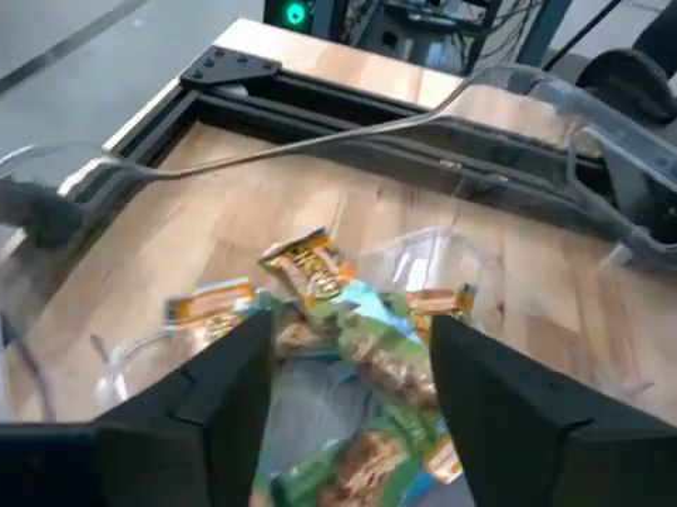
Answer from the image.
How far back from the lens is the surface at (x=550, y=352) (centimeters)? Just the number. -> 24.6
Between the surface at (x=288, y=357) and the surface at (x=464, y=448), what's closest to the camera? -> surface at (x=464, y=448)
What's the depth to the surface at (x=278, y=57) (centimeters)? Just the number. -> 37.3
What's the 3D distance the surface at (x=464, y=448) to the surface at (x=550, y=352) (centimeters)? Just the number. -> 18.1
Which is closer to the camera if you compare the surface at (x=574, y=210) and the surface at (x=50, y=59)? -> surface at (x=574, y=210)
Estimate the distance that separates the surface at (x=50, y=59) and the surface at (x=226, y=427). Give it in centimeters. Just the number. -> 216.9
